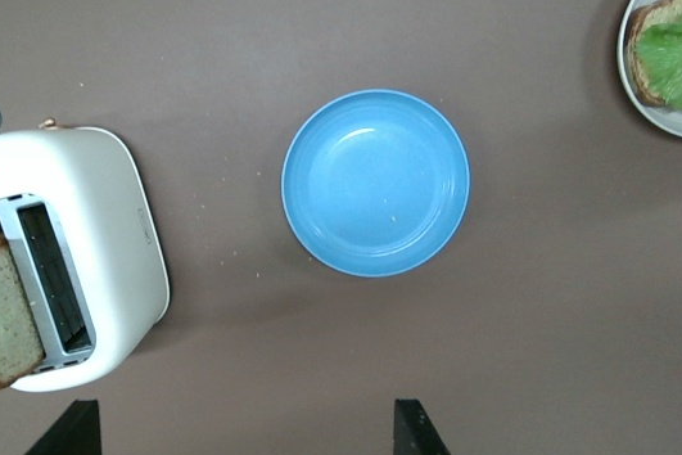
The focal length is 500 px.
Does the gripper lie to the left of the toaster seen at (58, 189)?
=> No
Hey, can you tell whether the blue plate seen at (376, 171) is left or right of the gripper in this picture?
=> Right
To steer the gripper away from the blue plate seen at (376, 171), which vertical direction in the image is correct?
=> Down
